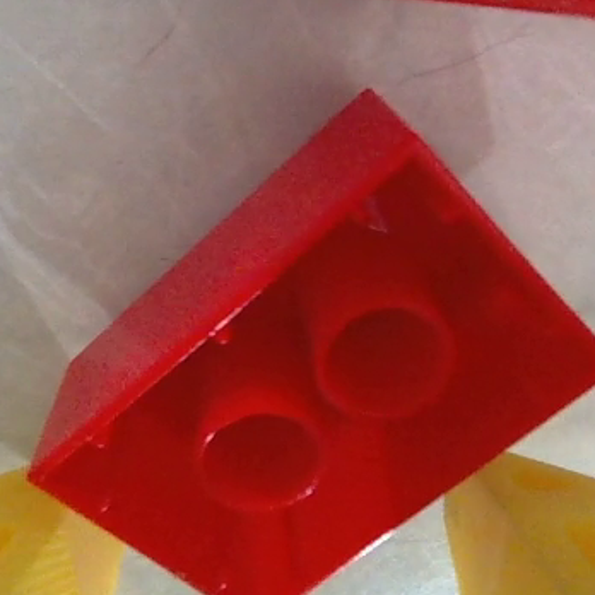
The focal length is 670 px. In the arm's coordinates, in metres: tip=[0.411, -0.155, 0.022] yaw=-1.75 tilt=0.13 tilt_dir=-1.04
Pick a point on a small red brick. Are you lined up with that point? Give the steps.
Small red brick: pixel (325, 414)
Spot straight below the gripper: (286, 482)
Error right in the image ≈ 0.002 m
Error up in the image ≈ 0.025 m
Image right, in the arm's axes = (cos(yaw), sin(yaw)) = (cos(-1.75), sin(-1.75)) = (-0.178, -0.984)
Image up, in the arm's axes = (-sin(yaw), cos(yaw)) = (0.984, -0.178)
Move = error right × image right + error up × image up = 0.002 × (-0.178, -0.984) + 0.025 × (0.984, -0.178) = (0.024, -0.006) m
Goal = tip + move = (0.411, -0.155) + (0.024, -0.006) = (0.435, -0.161) m
Length of the move = √(0.024² + (-0.006)²) = 0.025 m
Lined up (within 0.02 m)? 0.025 ≥ 0.02, so no
